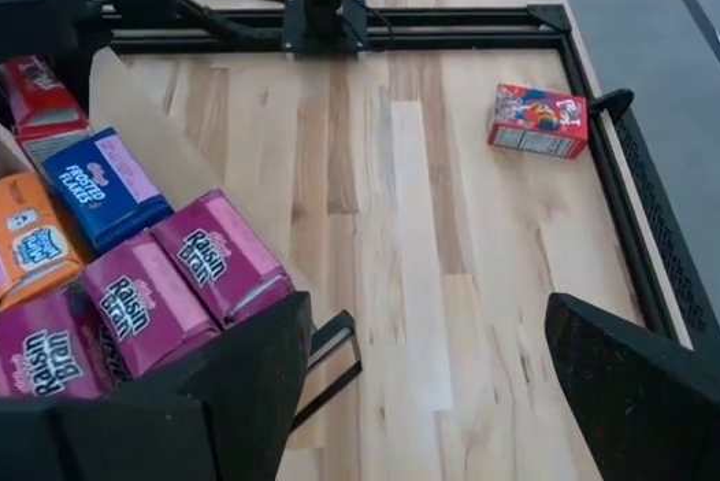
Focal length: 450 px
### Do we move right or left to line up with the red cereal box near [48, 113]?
left

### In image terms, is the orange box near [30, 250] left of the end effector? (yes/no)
Yes.

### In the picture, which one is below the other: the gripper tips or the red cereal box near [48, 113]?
The gripper tips.

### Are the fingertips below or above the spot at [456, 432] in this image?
Above.

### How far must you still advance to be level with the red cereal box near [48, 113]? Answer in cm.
18.2

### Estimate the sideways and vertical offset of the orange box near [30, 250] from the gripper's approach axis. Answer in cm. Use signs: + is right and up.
(-19.2, -2.7)

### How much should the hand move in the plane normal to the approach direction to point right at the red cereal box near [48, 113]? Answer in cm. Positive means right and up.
(-22.1, 3.3)

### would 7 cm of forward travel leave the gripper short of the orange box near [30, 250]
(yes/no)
Yes.

